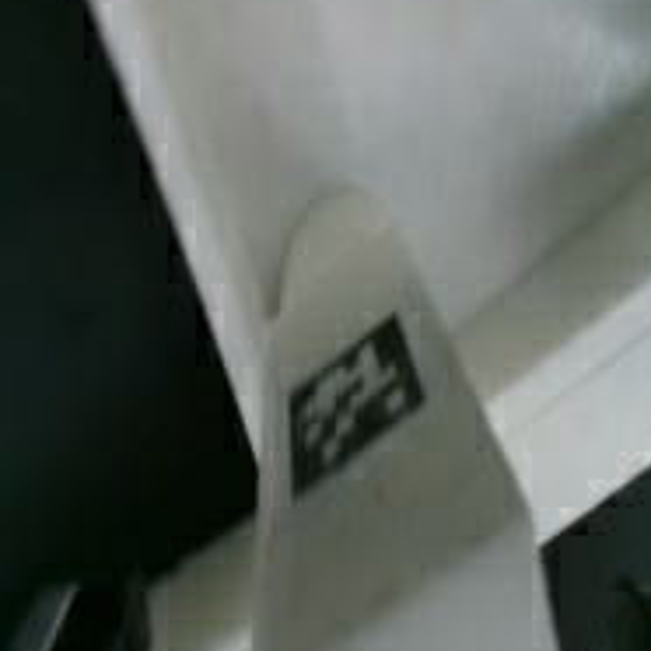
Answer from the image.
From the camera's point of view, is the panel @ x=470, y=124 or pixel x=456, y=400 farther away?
The panel @ x=470, y=124 is further away.
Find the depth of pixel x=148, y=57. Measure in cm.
The depth is 10.7 centimeters.
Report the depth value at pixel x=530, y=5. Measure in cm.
The camera is 13.6 centimeters from pixel x=530, y=5.
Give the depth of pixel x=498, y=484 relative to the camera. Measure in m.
About 0.060 meters.
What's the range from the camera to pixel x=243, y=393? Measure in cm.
12.3 centimeters, roughly.
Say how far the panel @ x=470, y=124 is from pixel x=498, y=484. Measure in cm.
~9.1 centimeters
